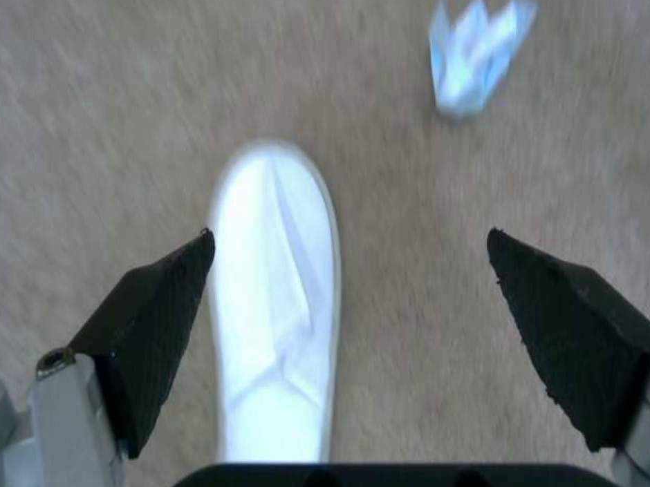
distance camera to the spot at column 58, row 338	0.32 meters
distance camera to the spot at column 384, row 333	0.33 meters
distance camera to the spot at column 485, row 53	0.37 meters
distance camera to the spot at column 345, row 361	0.32 meters
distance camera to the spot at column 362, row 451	0.31 meters
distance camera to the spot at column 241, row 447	0.29 meters
